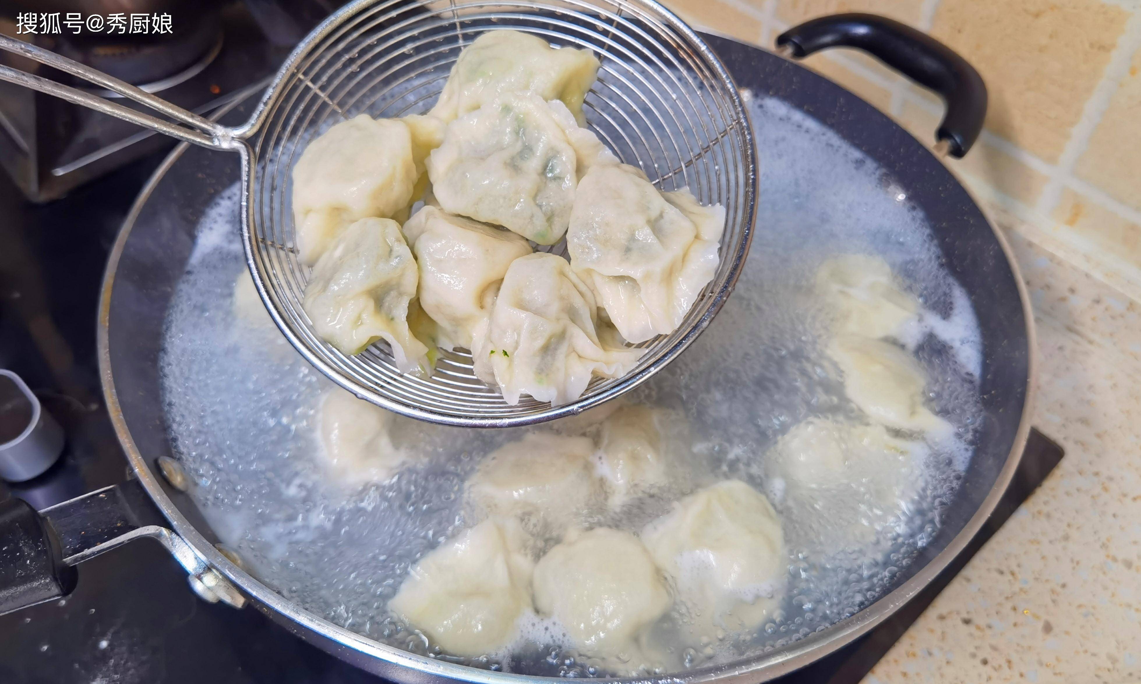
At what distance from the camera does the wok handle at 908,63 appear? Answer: 379 mm
